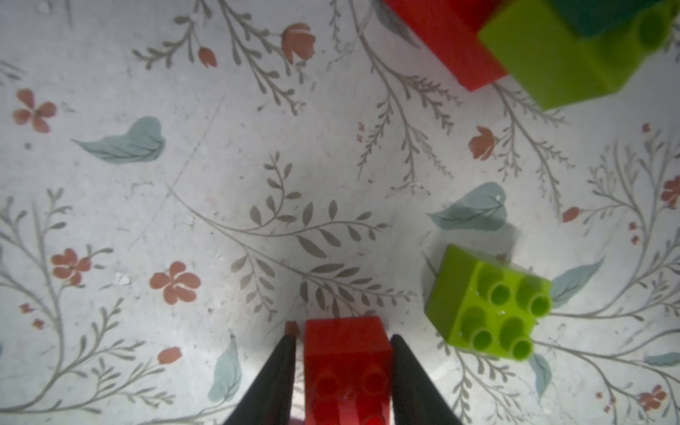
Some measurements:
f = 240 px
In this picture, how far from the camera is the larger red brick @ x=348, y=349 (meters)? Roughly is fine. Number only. 0.08
